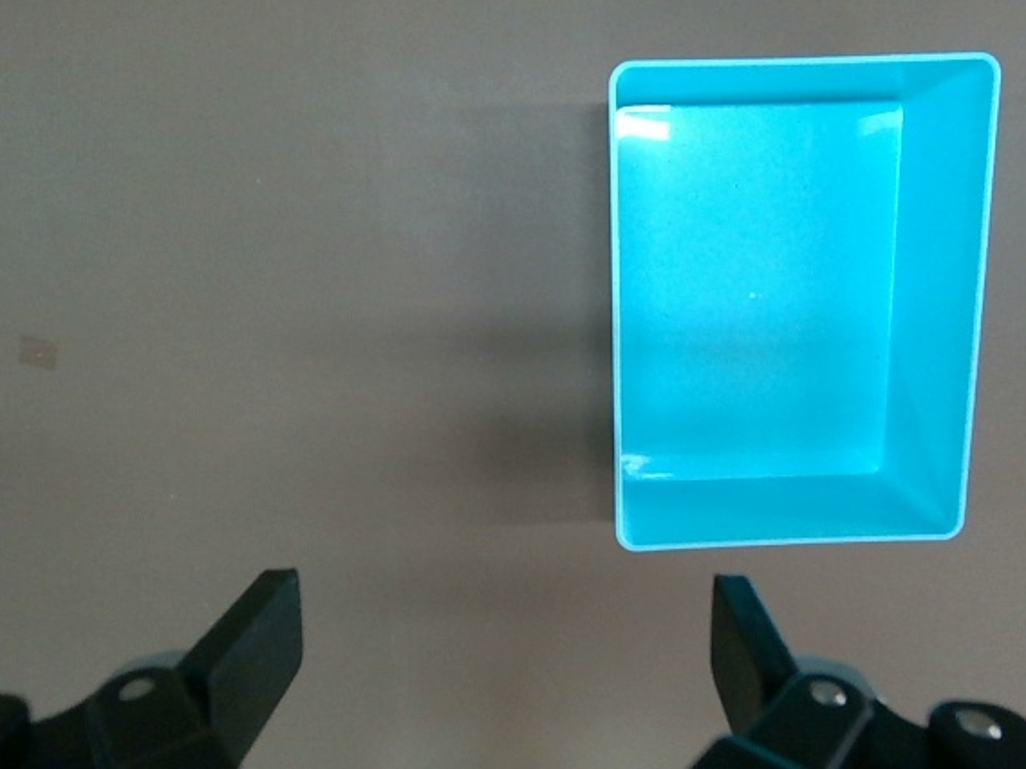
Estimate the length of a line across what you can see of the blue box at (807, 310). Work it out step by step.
Real span: about 31.7 cm
Edges: (804, 58), (811, 540)
Span in pixels = sqrt((811 - 804)^2 + (540 - 58)^2) = 482 px
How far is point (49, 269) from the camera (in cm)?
54.0
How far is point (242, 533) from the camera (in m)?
0.578
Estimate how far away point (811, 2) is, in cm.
51.2
